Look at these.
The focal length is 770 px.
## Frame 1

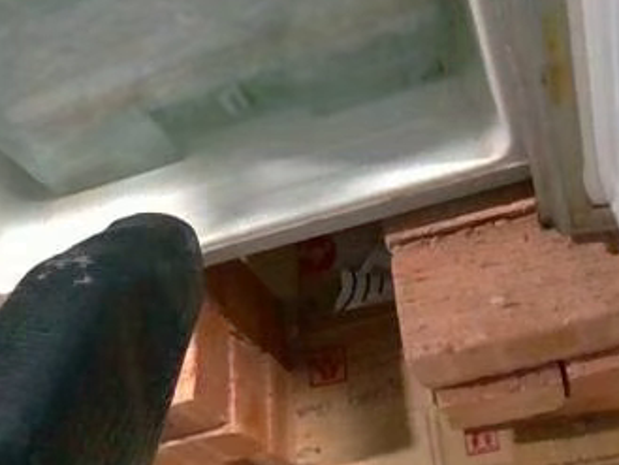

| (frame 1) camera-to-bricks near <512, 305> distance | 50.4 centimetres |
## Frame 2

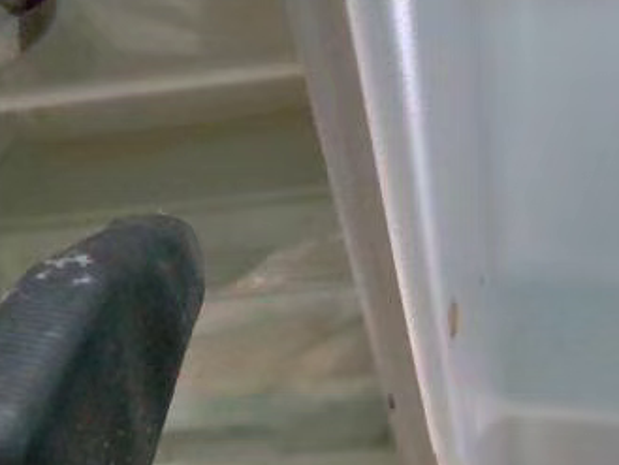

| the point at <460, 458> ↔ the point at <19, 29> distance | 39.7 centimetres |
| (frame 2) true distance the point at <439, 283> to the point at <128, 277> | 18.2 centimetres |
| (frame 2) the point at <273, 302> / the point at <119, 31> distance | 21.9 centimetres |
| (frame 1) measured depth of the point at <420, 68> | 55.0 centimetres |
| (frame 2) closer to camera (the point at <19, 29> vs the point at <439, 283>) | The point at <439, 283> |
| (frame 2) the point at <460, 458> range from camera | 31.6 centimetres |
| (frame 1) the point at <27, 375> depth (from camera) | 6.5 centimetres |
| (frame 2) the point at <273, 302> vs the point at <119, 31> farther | The point at <273, 302> |
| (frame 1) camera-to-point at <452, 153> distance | 52.0 centimetres |
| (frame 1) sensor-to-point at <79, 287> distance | 7.5 centimetres |
